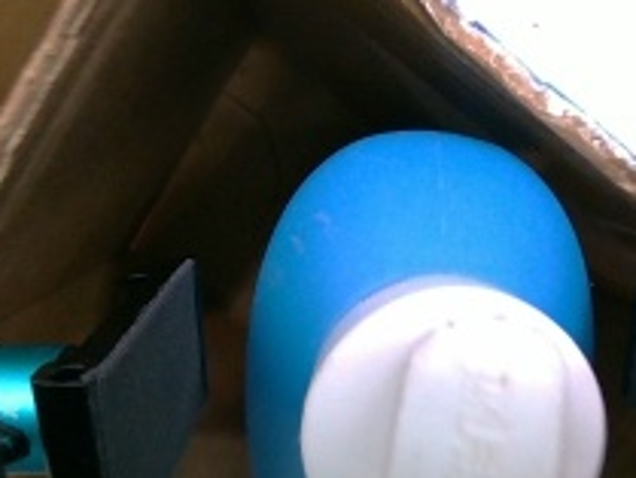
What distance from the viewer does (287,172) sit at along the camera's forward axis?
0.256 m

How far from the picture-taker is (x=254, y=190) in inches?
10.11

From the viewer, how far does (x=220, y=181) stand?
0.257 metres

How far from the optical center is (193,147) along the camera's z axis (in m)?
0.255

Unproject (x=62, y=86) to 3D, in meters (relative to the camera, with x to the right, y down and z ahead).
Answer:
(-0.036, -0.021, 0.098)

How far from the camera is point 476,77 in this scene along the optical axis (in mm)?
99

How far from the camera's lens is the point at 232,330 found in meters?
0.258

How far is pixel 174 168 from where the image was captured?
0.255 meters

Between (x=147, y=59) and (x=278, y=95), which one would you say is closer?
(x=147, y=59)

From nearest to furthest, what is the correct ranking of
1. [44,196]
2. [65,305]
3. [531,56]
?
1. [44,196]
2. [65,305]
3. [531,56]

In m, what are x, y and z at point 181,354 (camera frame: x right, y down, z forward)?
(-0.020, 0.017, 0.097)

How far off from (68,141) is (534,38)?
19.2 centimetres

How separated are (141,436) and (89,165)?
7.4 centimetres

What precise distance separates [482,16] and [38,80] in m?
0.197

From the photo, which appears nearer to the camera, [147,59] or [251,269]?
[147,59]

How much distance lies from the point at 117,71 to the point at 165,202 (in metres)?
0.142

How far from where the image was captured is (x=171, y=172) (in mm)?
249
